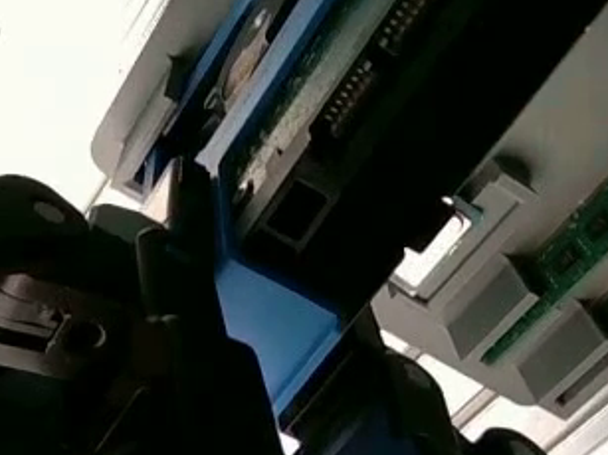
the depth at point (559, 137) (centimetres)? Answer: Approx. 27.8cm.
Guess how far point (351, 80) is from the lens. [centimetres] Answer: Approx. 12.3cm.
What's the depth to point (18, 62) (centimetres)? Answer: Approx. 25.7cm.
